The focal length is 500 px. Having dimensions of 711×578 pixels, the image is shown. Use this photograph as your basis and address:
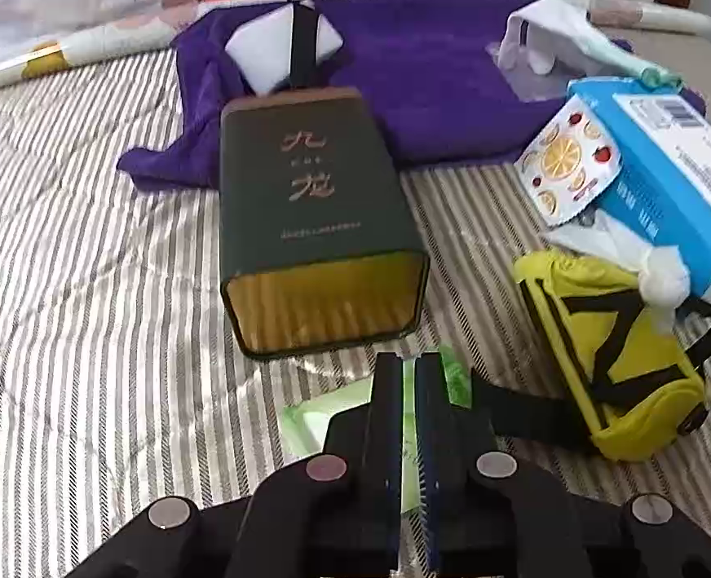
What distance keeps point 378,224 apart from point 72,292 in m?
0.18

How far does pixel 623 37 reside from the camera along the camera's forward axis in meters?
0.46

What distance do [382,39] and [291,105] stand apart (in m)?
0.22

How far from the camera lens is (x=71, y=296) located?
0.25 meters

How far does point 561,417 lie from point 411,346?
7.6cm

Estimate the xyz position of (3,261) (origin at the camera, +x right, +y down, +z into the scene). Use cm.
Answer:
(-22.3, -1.1, 25.9)

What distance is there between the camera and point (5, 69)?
36.9 cm

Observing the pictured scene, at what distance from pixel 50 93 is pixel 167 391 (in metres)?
0.34

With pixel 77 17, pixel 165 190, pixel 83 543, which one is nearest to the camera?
pixel 83 543

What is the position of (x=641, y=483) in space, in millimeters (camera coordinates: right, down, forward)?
(124, 90, 185)

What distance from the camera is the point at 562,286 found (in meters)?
0.22

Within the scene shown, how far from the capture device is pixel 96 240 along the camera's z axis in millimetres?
271

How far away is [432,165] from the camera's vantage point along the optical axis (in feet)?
1.01

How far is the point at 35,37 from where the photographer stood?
0.37 m

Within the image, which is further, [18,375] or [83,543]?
[18,375]

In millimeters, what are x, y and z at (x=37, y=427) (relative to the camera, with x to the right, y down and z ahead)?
(-154, 69, 199)

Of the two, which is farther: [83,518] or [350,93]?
[350,93]

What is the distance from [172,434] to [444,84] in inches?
12.24

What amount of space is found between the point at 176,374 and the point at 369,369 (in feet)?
0.29

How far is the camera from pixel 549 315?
0.694 ft

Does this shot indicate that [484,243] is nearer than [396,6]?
Yes

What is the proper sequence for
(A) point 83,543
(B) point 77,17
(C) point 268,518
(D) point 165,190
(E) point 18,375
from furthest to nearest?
(B) point 77,17 → (D) point 165,190 → (E) point 18,375 → (A) point 83,543 → (C) point 268,518

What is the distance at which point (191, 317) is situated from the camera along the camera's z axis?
23.9 cm
